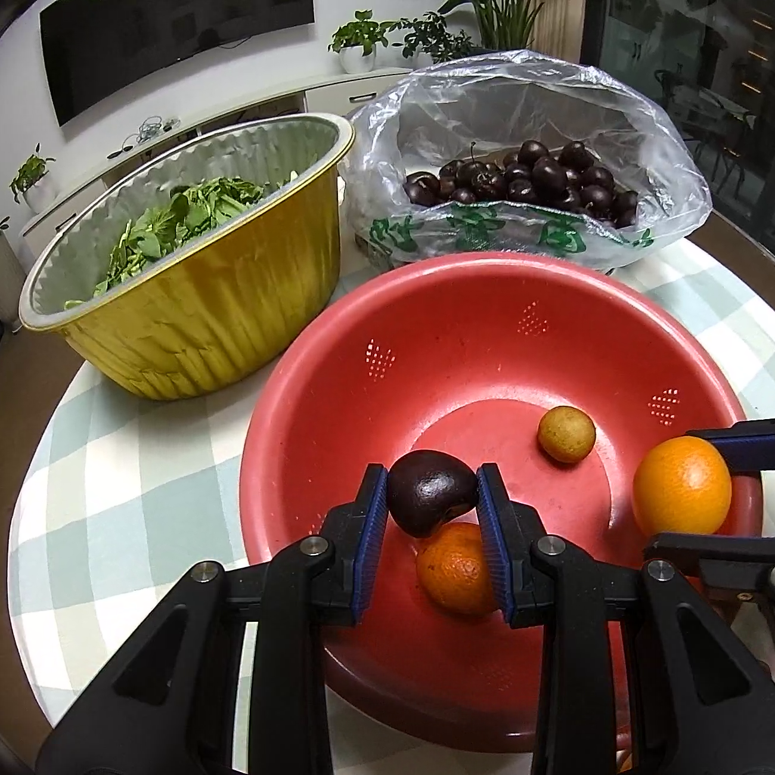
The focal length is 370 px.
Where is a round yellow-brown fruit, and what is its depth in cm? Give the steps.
Location: (566, 434)
Opposite edges: (544, 456), (586, 414)
Size in the image = √((586 − 544)² + (456 − 414)²) = 59 px
True size ≈ 2.6 cm
Depth = focal length × true size / size in the image = 370 × 2.6 / 59 = 16.3 cm
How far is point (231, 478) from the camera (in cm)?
16.2
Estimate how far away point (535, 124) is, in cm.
26.6
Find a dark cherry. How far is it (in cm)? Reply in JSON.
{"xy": [432, 499], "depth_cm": 10.7}
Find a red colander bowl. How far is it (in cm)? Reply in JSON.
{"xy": [335, 382], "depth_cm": 14.6}
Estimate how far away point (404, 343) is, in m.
0.170
